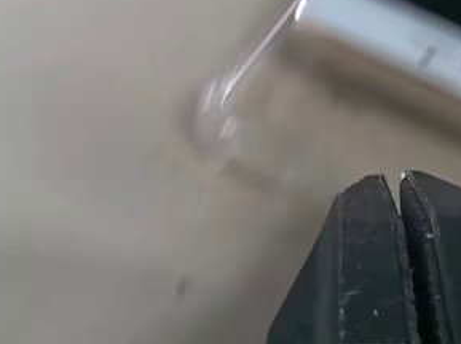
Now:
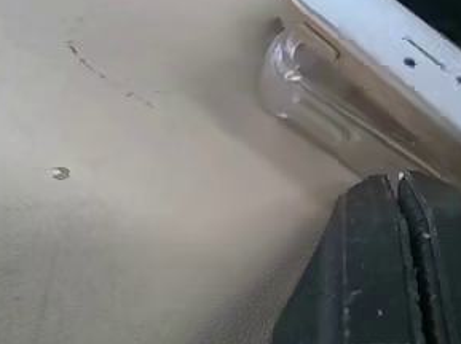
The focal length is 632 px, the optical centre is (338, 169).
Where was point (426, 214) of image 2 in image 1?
on the gripper
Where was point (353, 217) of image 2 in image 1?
on the gripper
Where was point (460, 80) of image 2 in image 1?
moved
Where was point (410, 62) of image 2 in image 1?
moved
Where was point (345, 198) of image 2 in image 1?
on the gripper
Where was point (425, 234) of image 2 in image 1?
on the gripper
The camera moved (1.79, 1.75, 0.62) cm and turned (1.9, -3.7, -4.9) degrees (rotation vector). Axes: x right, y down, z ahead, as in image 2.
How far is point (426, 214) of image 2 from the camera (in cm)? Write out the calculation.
Match in image 1: it moves with the camera, so can't triangulate
Depth by eye ≈ 7.8 cm
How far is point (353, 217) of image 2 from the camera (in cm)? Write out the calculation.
Match in image 1: it moves with the camera, so can't triangulate
Depth by eye ≈ 8.1 cm
